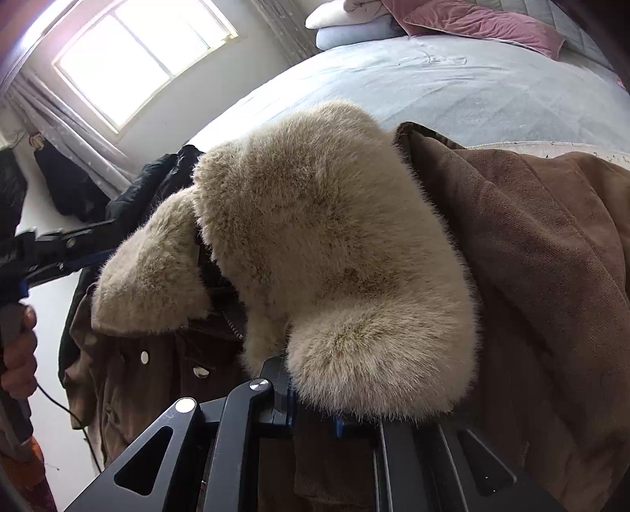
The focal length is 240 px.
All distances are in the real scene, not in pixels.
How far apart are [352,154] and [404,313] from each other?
59 mm

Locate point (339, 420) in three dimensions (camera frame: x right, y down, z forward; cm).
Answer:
(0.8, 4.4, 6.6)

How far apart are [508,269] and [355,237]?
0.083 m

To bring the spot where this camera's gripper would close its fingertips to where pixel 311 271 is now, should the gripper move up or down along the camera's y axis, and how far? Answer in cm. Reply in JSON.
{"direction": "up", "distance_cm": 3.9}

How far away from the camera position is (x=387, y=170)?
0.083 m

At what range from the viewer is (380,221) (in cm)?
8.0

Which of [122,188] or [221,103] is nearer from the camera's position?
[122,188]

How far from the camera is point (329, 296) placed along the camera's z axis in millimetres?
88

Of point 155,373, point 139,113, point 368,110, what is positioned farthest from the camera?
point 139,113

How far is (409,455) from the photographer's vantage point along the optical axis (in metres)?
0.045

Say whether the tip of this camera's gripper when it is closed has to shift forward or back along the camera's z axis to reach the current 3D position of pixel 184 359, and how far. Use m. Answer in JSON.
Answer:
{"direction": "forward", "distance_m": 0.037}

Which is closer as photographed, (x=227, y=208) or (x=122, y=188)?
(x=227, y=208)

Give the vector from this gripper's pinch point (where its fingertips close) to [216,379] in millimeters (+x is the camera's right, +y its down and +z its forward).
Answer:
(-69, 34, 21)

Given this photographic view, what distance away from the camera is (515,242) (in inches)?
3.53

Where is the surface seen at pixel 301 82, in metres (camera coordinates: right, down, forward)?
(-0.041, -0.610, 0.580)

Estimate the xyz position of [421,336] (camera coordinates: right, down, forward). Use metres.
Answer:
(0.033, 0.018, 0.068)

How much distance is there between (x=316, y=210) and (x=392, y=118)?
0.272 m

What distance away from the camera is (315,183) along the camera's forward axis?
0.273ft

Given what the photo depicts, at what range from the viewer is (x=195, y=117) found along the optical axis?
1.604 metres

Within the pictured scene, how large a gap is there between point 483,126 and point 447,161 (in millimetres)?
149

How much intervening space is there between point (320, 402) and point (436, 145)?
0.169 m

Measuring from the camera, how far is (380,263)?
8.0cm

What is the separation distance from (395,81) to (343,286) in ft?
1.516

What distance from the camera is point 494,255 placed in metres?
0.101

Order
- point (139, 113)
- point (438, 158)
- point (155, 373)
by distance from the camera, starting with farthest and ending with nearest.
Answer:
point (139, 113) > point (155, 373) > point (438, 158)

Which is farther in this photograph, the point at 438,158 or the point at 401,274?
the point at 438,158

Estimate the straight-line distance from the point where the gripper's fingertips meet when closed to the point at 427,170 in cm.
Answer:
13.3
